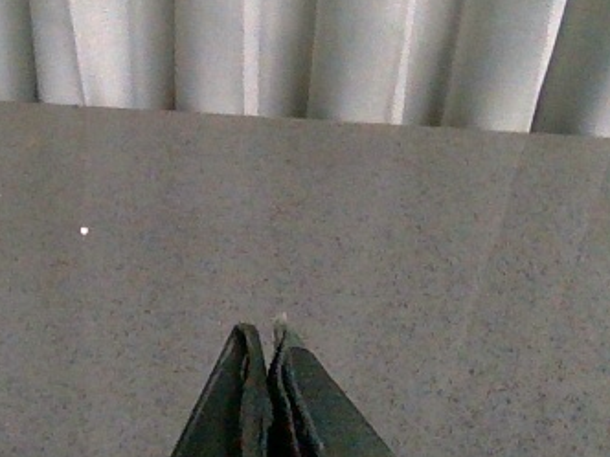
**Give me the depth of the point at (x=395, y=213). (in centimetres) Return JSON.**
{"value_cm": 58.6}

**In this photo, does the point at (x=370, y=147) lie less than 100 centimeters from the point the shot was taken from? Return JSON.**
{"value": true}

**From this vantage point, how far off is the point at (x=188, y=257) (centimetres)? Return JSON.**
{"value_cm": 51.1}

**what is distance of the point at (x=366, y=28) to the camera
(in centimetres) Return JSON.**
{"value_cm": 64.5}

**Which of these two is further from the camera: the point at (x=408, y=228), the point at (x=452, y=140)? Return JSON.**
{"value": "point at (x=452, y=140)"}

